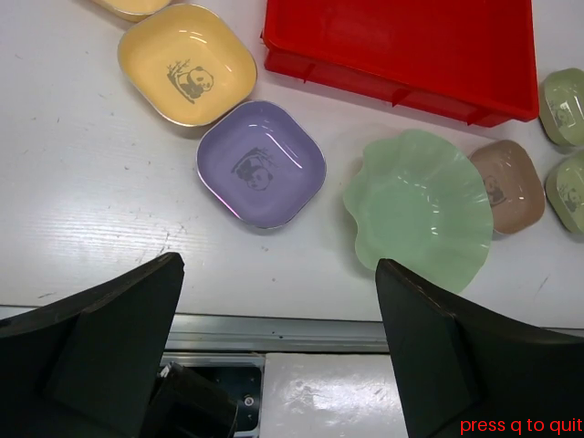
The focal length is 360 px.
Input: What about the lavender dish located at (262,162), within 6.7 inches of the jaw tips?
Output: no
